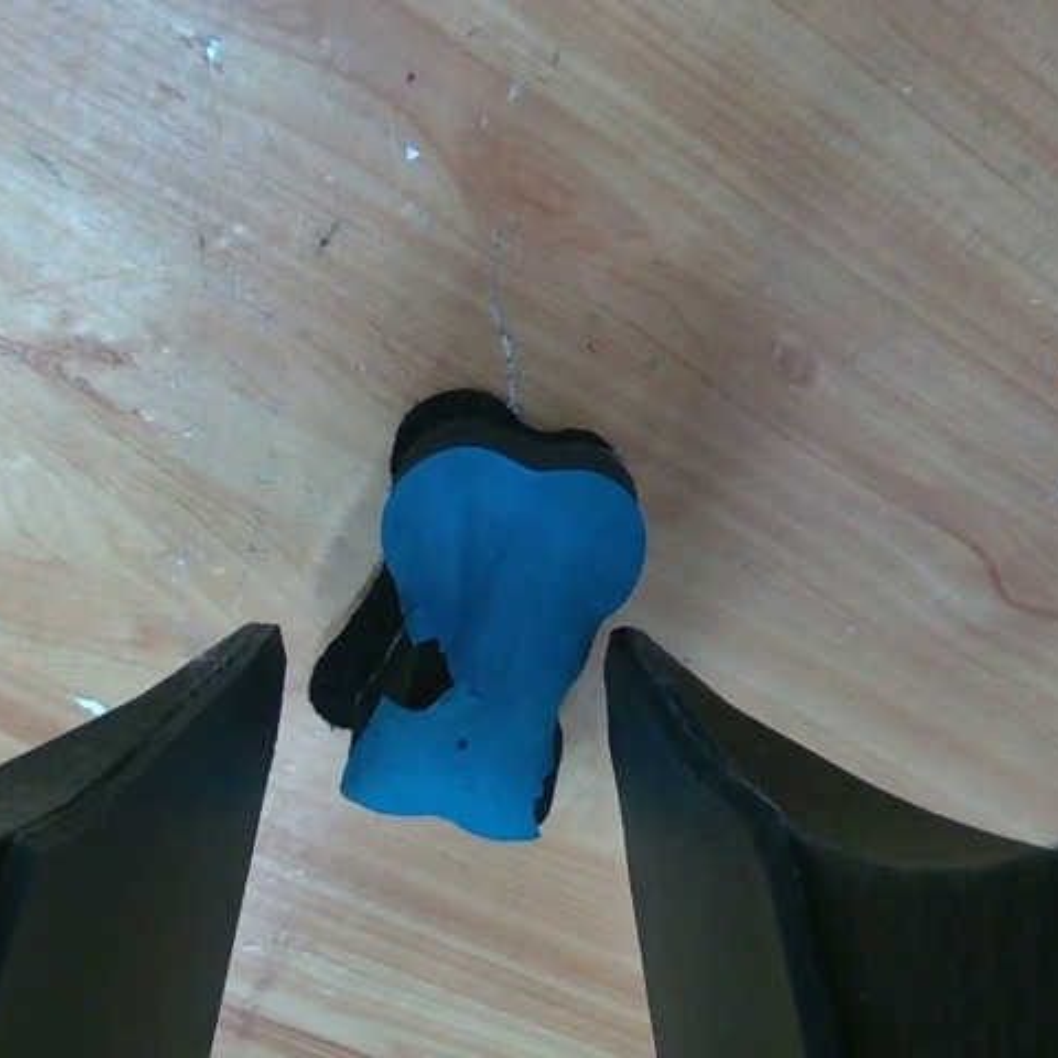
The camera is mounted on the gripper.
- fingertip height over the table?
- The tool tip's height over the table is 0.7 in.
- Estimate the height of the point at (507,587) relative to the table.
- Relative to the table, the height of the point at (507,587) is 0.9 in.
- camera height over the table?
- The camera is 5.5 in above the table.
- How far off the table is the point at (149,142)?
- Measured up from the table, the point at (149,142) is at 0.0 in.
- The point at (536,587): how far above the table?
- The point at (536,587) is 0.9 in above the table.
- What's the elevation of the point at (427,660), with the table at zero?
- Measured up from the table, the point at (427,660) is at 1.0 in.
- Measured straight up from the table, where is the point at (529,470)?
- Measured up from the table, the point at (529,470) is at 0.8 in.
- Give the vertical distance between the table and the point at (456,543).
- Relative to the table, the height of the point at (456,543) is 0.9 in.
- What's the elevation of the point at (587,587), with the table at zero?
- Measured up from the table, the point at (587,587) is at 0.8 in.
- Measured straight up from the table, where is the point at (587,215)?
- Relative to the table, the height of the point at (587,215) is 0.0 in.
